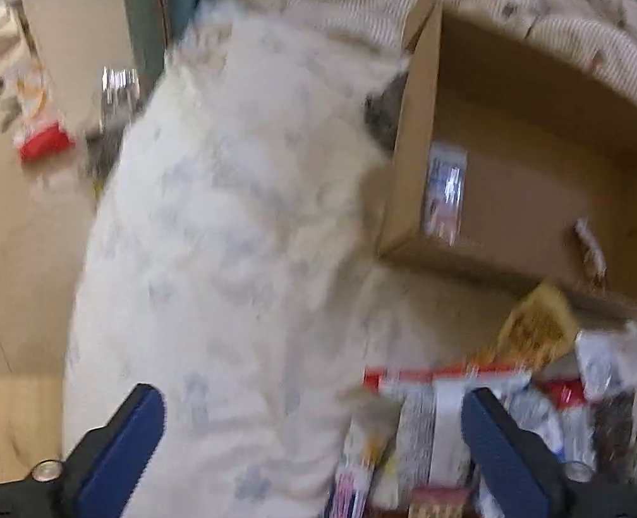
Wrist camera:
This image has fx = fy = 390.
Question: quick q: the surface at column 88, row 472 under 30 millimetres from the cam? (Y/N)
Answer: N.

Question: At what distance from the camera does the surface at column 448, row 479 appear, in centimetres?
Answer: Around 17.5 centimetres.

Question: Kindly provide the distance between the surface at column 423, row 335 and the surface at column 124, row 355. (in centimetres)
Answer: Around 20.9 centimetres.

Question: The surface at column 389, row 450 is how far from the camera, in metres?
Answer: Around 0.208 metres.

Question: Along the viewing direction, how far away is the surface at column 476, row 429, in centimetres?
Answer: Around 9.4 centimetres.

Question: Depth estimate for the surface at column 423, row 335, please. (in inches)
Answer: Around 10.6 inches.

